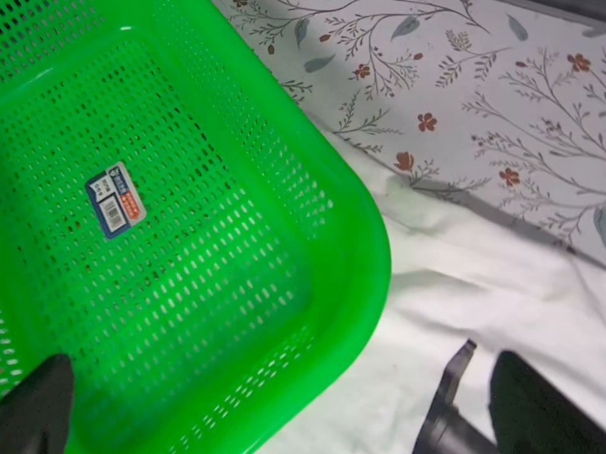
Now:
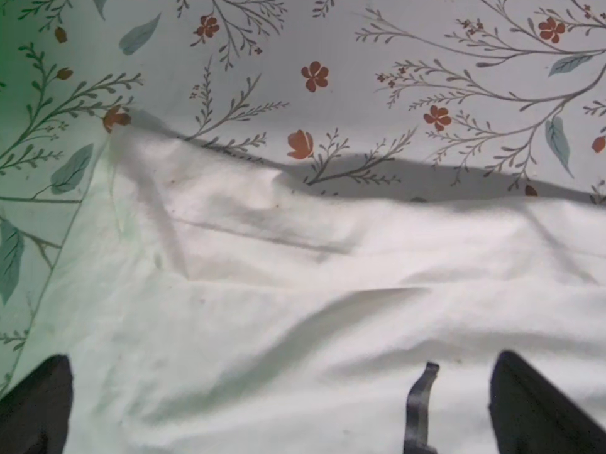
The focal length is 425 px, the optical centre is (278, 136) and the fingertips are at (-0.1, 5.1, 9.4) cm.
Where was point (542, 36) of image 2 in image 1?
out of view
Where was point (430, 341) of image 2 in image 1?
[475, 330]
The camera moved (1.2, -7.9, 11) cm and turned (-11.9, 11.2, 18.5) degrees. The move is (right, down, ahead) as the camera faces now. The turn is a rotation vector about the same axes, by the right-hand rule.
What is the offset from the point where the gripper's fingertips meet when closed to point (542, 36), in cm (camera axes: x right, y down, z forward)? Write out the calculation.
Match in image 1: out of view, so can't triangulate
Depth by eye ≈ 25.6 cm
Right of the camera ≈ 15.9 cm
Down from the camera ≈ -5.7 cm
Offset = (right, down, depth) − fingertips = (15.9, -5.7, 25.6) − (-0.1, 5.1, 9.4) = (16.0, -10.8, 16.2) cm
If I closed now, would that point be between the fingertips? no
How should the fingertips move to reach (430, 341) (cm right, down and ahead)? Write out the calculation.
Match in image 1: (475, 330)
Lens distortion: small
With the camera's turn undone = (475, 330) rotated by (11.9, -11.2, -18.5) degrees = (406, 173)
Shift in y = 173 − 341 = -168 px
Pixels from centre = 173 − 136 = 37 px
Depth = (focal length × move down − pixels from centre × move ahead) / shift = (425 × (-7.9) − 37 × 11) / (-168) = (-3357.5 − 407) / (-168) = -3764.5 / (-168) = 22.4 cm
Right of the camera ≈ 8.0 cm
Down from the camera ≈ 10.1 cm
Offset = (right, down, depth) − fingertips = (8.0, 10.1, 22.4) − (-0.1, 5.1, 9.4) = (8.1, 5.0, 13.0) cm
If I closed now, would that point be between the fingertips? no
